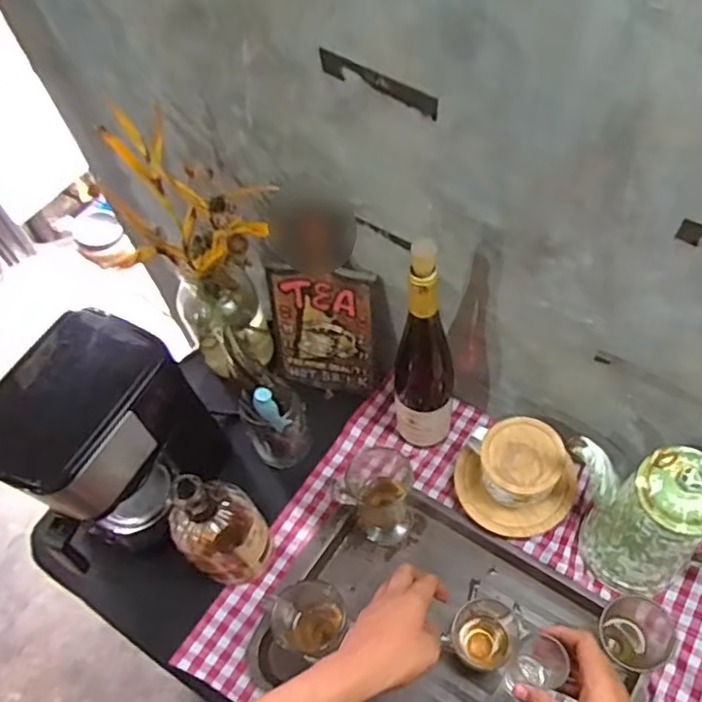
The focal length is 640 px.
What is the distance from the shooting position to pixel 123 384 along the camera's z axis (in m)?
0.661

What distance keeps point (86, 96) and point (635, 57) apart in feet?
2.323

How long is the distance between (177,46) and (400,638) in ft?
1.985

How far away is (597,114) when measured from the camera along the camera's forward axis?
1.555 ft

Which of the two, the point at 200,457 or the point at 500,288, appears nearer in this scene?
the point at 500,288

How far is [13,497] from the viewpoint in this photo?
60.35 inches

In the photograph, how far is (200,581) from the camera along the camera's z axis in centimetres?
77.8

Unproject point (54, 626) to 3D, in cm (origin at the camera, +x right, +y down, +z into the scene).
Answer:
(-62.6, 59.3, 135.1)

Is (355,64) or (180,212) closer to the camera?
(355,64)

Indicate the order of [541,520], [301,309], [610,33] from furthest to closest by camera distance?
[301,309], [541,520], [610,33]

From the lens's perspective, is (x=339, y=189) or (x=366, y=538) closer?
(x=339, y=189)

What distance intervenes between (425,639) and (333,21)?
520 mm

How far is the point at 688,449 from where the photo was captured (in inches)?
24.46

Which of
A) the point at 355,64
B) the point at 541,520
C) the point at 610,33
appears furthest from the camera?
the point at 541,520

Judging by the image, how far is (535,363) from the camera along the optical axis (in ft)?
2.401

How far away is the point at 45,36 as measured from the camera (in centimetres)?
86.7

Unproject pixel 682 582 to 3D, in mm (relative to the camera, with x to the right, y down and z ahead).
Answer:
(406, 284, 711)

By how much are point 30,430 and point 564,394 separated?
1.860ft

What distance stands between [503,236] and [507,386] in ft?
0.776

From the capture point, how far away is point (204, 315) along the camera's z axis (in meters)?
0.869

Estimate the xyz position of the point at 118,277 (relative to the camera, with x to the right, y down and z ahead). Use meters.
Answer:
(-0.690, -0.201, 2.062)

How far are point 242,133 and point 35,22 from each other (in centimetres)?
29.6

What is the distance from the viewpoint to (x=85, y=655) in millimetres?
1321
